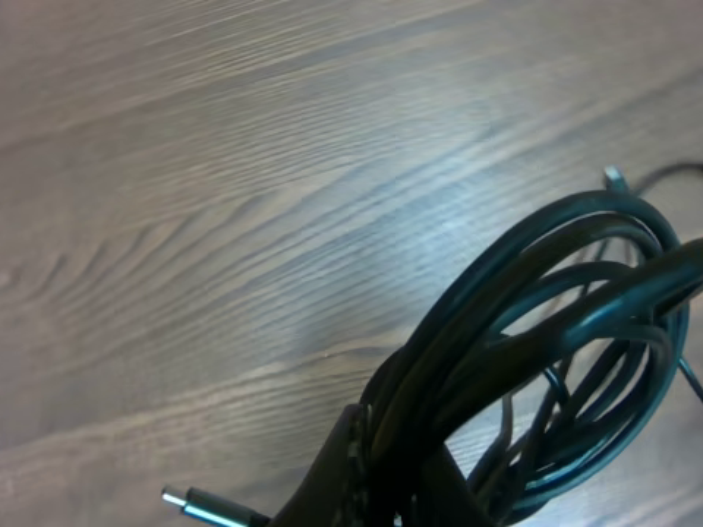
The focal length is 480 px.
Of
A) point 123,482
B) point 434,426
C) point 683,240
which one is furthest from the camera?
point 123,482

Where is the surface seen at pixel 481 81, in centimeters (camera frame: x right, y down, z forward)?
(9.6, -13.5, 34.3)

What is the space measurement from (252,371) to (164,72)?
0.23 m

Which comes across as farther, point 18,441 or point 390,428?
point 18,441

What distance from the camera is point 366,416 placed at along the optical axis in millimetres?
93

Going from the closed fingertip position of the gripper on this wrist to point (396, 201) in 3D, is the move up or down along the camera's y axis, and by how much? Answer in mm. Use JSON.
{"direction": "up", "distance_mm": 78}

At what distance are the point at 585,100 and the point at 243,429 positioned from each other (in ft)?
1.12

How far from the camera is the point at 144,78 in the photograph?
0.37m

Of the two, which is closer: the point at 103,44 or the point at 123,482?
the point at 123,482

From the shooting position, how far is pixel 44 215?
14.29 inches

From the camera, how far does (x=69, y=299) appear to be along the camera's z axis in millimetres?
356

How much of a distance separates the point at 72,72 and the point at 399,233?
0.27 metres

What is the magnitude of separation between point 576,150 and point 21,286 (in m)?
0.41

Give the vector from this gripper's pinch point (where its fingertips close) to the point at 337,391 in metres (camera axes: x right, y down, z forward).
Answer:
(-0.017, 0.055, 0.238)

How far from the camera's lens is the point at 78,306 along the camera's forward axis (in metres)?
0.35

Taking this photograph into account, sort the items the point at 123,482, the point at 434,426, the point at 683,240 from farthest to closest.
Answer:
the point at 123,482, the point at 683,240, the point at 434,426

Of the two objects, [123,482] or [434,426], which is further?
[123,482]

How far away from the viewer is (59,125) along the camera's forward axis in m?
0.37

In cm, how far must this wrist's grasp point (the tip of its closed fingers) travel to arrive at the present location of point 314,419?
25.1

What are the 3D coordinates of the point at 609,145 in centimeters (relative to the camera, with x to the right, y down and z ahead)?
(18.9, -8.6, 33.0)

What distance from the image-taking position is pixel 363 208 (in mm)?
342

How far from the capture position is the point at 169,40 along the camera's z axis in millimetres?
367

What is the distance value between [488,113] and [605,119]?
0.284 ft

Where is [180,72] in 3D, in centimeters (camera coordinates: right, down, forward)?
(-12.5, -14.1, 36.4)

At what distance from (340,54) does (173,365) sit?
0.25 meters

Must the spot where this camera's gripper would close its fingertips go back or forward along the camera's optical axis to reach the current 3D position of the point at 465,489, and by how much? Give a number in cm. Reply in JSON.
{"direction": "back", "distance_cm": 3.4}

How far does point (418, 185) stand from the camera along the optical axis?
0.34m
